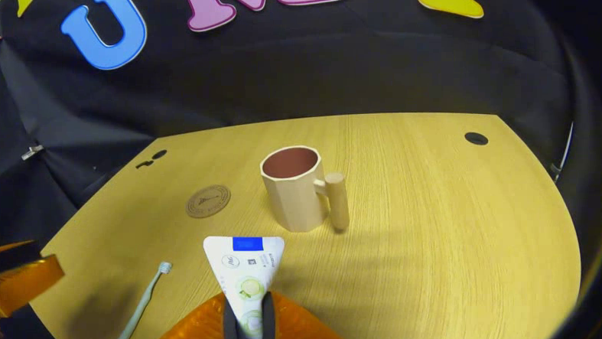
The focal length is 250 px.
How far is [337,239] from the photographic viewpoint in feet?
0.975

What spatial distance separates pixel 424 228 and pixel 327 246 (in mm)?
131

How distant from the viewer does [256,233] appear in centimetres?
32.8

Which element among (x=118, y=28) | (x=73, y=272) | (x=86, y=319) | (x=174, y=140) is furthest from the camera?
(x=174, y=140)

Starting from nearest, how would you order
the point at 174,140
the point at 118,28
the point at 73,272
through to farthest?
the point at 73,272 → the point at 118,28 → the point at 174,140

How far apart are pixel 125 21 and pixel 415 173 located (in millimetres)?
736

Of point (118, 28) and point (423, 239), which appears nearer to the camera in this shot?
point (423, 239)

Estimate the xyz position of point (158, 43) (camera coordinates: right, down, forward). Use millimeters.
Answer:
(-319, -362, 454)

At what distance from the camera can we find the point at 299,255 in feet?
0.928

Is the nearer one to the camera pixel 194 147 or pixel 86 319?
pixel 86 319

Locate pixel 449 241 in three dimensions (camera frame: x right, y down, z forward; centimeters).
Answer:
(19.1, 9.3, 25.5)

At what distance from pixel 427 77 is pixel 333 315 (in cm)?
54.8

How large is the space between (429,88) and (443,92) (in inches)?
1.61

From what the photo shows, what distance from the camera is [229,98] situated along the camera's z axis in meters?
0.599

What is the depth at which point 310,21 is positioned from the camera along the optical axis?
41.8cm

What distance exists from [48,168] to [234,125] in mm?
852

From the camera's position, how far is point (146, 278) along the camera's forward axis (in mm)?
269

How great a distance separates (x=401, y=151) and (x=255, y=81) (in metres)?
0.371

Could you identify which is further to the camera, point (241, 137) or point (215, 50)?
point (241, 137)

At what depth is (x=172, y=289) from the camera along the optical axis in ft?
0.824

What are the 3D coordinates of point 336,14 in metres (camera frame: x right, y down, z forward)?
(0.093, -0.347, 0.400)

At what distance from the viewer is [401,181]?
369mm

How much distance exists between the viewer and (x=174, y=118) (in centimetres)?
67.5
